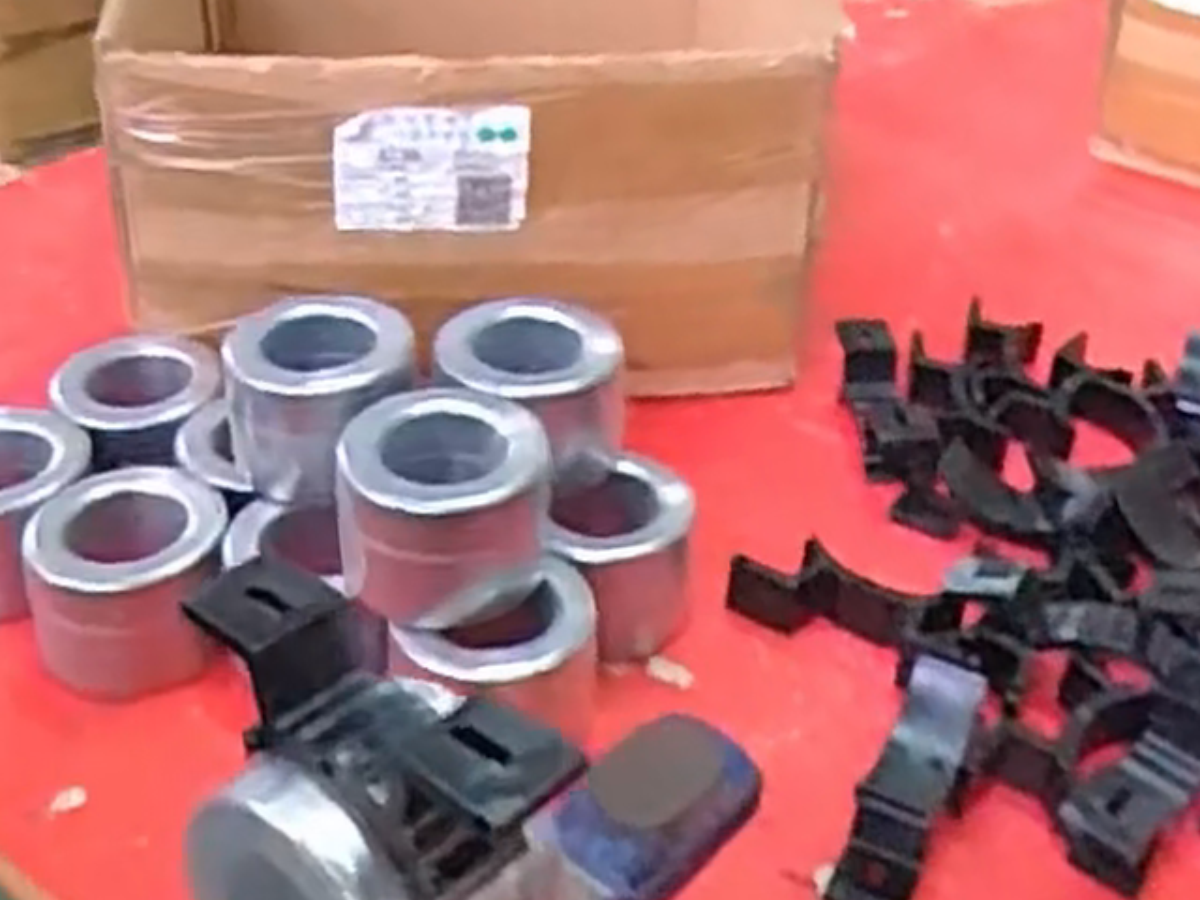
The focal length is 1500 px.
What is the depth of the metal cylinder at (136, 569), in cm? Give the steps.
Edges: (123, 468), (123, 701)
Physical span ≈ 8.6 cm
Apparent span = 701 - 468 = 233 px
Depth = focal length · physical span / apparent span = 1500 · 8.6 / 233 = 55.4 cm
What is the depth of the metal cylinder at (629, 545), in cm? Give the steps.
Edges: (621, 453), (620, 664)
Physical span ≈ 8.2 cm
Apparent span = √((621 - 620)² + (664 - 453)²) = 211 px
Depth = focal length · physical span / apparent span = 1500 · 8.2 / 211 = 58.3 cm
